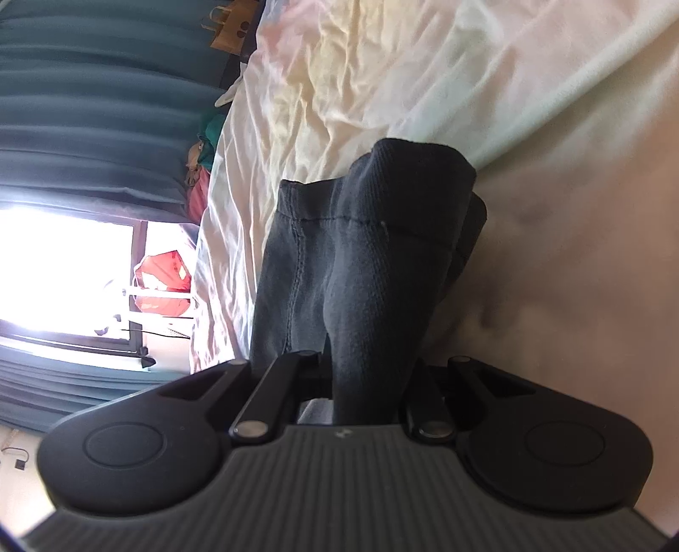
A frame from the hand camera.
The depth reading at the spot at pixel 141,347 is 1.614 metres.
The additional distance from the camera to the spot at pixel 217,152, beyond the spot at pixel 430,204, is 0.557 metres.
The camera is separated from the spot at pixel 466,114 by 0.144 metres.
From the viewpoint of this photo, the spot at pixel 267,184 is 0.409 metres away.
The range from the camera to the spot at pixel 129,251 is 1.570 metres.
